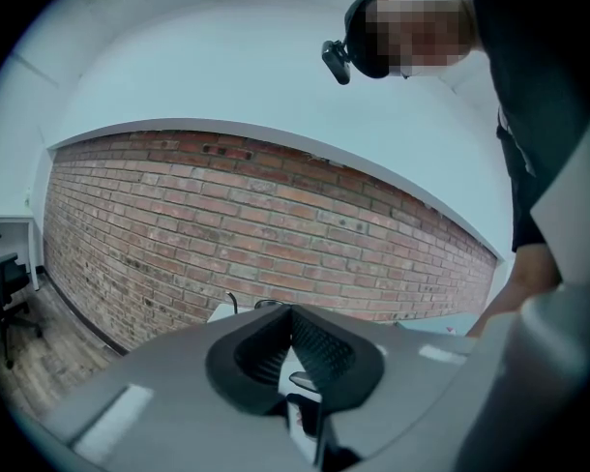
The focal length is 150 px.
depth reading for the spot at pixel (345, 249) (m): 0.573
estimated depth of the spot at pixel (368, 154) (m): 0.425
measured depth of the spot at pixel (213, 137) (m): 0.472
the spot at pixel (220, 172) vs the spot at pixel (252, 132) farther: spot at pixel (220, 172)
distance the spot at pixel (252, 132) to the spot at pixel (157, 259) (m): 0.620
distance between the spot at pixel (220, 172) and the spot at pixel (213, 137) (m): 0.162
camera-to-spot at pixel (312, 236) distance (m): 0.553
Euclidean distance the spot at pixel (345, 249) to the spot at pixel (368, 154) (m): 0.362
